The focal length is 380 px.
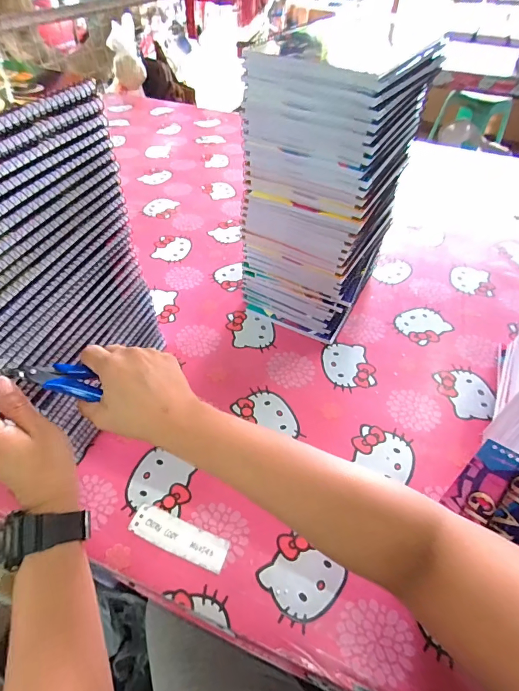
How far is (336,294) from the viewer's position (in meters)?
0.52

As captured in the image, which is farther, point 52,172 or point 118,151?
point 118,151

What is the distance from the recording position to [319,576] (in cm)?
37.9

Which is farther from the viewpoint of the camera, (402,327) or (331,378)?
(402,327)

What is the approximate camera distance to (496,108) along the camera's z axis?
7.268ft

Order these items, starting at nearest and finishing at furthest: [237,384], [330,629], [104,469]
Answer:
[330,629], [104,469], [237,384]

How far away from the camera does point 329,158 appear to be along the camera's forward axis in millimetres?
408

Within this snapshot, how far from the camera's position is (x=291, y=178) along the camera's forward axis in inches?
17.56

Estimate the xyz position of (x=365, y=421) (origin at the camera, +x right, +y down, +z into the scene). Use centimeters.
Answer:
(13.5, 9.8, 48.9)

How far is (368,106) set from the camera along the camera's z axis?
35.2 centimetres

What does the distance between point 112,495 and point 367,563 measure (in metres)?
0.28

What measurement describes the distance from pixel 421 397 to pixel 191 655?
42.9cm

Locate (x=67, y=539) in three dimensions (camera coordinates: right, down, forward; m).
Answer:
(-0.150, 0.151, 0.298)

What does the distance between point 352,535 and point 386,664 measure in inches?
6.24

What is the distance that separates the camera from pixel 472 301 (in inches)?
25.19

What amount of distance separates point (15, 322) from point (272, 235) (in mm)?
323

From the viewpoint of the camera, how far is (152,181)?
2.949ft

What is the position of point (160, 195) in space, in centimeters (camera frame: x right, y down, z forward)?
(-22.4, -34.0, 85.4)

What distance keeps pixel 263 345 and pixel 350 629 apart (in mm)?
349

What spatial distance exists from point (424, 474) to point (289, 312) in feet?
0.94

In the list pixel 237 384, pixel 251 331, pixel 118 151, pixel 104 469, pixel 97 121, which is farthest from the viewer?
pixel 118 151

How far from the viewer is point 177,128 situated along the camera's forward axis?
1.10 m

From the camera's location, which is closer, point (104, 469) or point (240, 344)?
point (104, 469)
